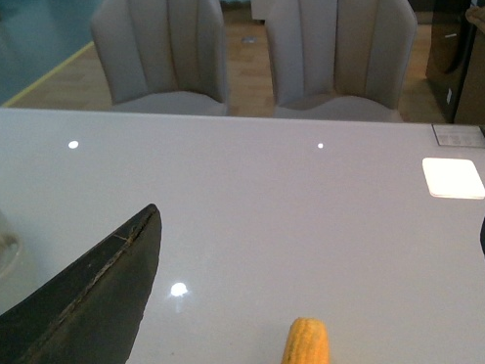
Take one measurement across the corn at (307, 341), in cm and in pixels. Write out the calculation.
True size ≈ 3.9 cm
Edge pixels: (286, 341), (328, 341)
Apparent size = 328 − 286 = 42 px
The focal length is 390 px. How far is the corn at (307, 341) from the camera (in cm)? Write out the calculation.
Distance from the camera = focal length × true size / apparent size = 390 × 3.9 / 42 = 36.2 cm
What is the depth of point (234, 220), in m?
0.568
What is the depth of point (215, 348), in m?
0.406
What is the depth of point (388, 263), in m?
0.501
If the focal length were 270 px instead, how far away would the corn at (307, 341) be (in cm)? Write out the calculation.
Distance from the camera = focal length × true size / apparent size = 270 × 3.9 / 42 = 25.1 cm
